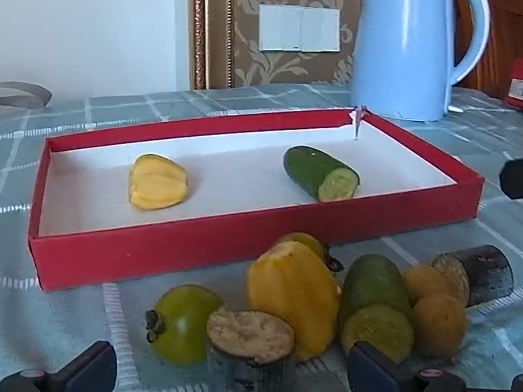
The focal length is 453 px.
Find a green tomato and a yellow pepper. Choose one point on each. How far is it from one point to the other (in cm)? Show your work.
Green tomato: at (185, 323), depth: about 17.8 cm
Yellow pepper: at (292, 298), depth: about 18.5 cm
Difference across the image: about 4.4 cm
Depth difference = 18.5 - 17.8 = 0.7 cm
Total distance = sqrt(difference across the image^2 + depth difference^2) = sqrt(4.4^2 + 0.7^2) = 4.5 cm
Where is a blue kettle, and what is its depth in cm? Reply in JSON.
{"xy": [416, 40], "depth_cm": 54.6}
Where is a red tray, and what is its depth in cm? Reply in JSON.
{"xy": [238, 246], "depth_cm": 25.4}
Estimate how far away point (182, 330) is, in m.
0.18
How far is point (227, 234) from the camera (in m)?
0.25
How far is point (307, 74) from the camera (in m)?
0.84
